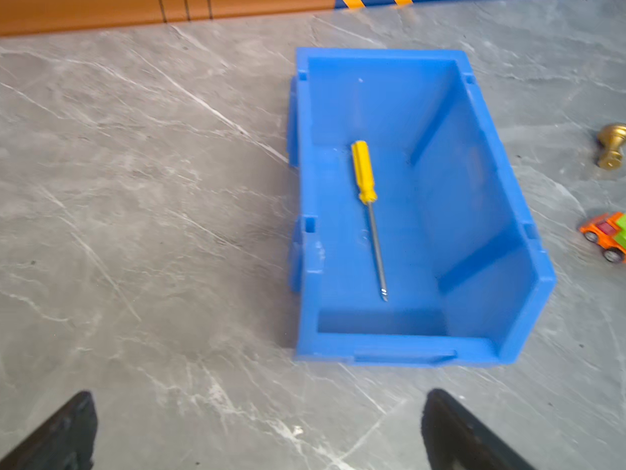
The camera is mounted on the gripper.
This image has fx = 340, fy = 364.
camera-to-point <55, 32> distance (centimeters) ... 45.7
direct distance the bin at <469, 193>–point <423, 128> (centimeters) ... 10.5
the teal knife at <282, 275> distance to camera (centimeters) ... not in view
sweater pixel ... not found
